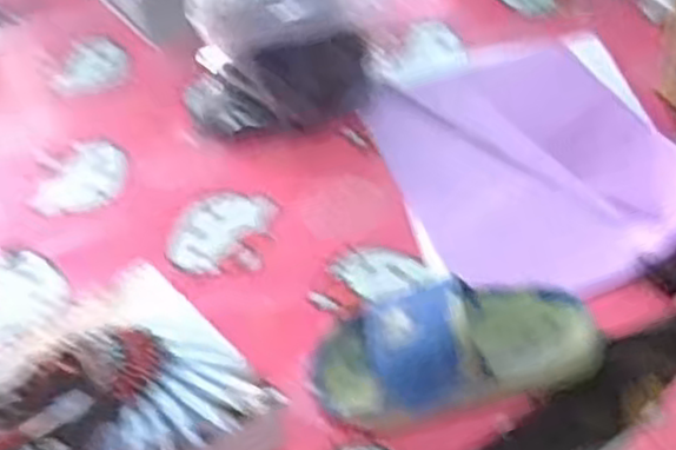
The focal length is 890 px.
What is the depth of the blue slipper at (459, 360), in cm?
54.1
